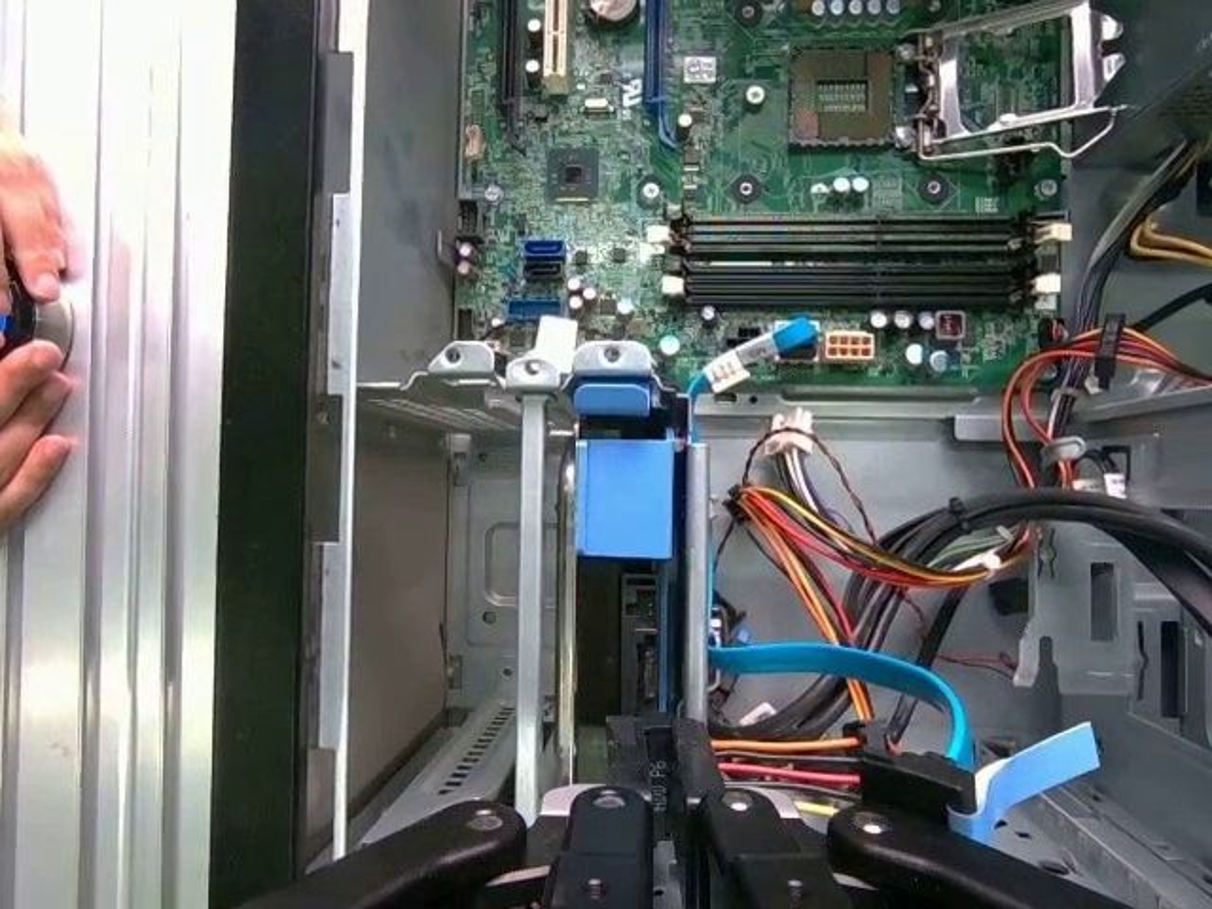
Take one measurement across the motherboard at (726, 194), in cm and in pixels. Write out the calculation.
Real size: about 24.7 cm
Edges: (461, 194), (1063, 194)
Apparent size = 1063 - 461 = 602 px
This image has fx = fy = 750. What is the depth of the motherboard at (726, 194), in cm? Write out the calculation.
Depth = focal length * real size / apparent size = 750 * 24.7 / 602 = 30.8 cm
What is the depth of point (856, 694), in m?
0.24
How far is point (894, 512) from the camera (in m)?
0.31
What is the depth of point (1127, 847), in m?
0.23
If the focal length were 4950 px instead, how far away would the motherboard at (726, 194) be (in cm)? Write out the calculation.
Depth = focal length * real size / apparent size = 4950 * 24.7 / 602 = 203.1 cm
